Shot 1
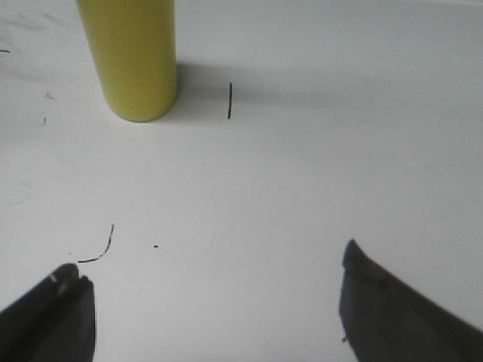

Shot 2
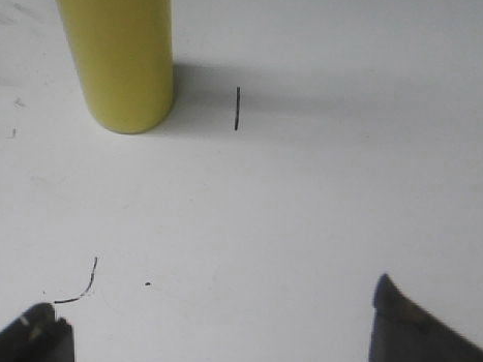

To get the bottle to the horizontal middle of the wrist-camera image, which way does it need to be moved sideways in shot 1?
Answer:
right
